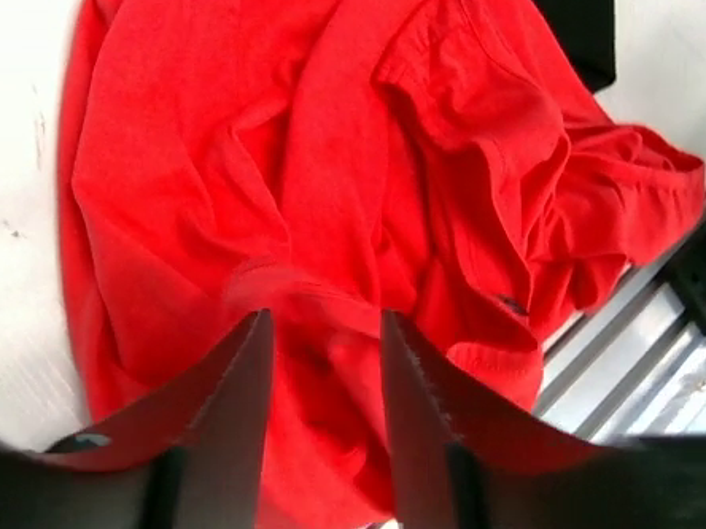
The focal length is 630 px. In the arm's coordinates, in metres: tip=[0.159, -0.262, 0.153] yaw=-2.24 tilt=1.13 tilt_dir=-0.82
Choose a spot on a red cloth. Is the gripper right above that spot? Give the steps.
Red cloth: at (329, 123)
Where the gripper would land: (227, 356)
Offset right in the image ≈ 0.042 m
Offset up in the image ≈ 0.111 m
Image right, in the arm's axes = (cos(yaw), sin(yaw)) = (cos(-2.24), sin(-2.24)) = (-0.620, -0.784)
Image up, in the arm's axes = (-sin(yaw), cos(yaw)) = (0.784, -0.620)
Move = offset right · image right + offset up · image up = 0.042 · (-0.620, -0.784) + 0.111 · (0.784, -0.620) = (0.061, -0.102) m
Goal = tip + move = (0.159, -0.262) + (0.061, -0.102) = (0.220, -0.364) m
Length of the move = √(0.061² + (-0.102)²) = 0.119 m
Lined up (within 0.02 m)? 0.119 ≥ 0.02, so no
